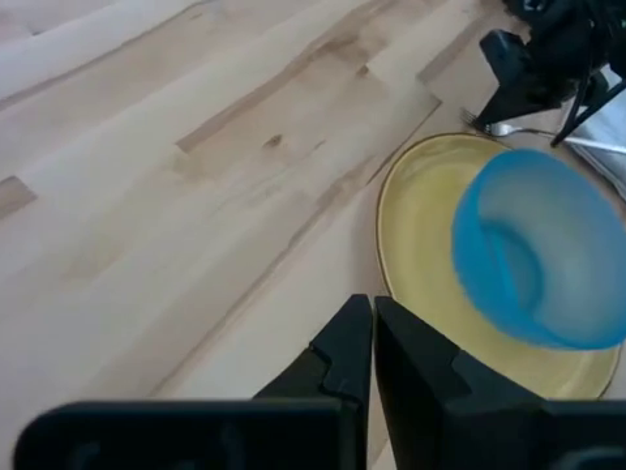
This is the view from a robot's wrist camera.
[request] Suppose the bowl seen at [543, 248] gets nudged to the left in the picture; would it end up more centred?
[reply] Yes
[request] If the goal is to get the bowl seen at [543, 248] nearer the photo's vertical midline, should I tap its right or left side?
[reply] Right
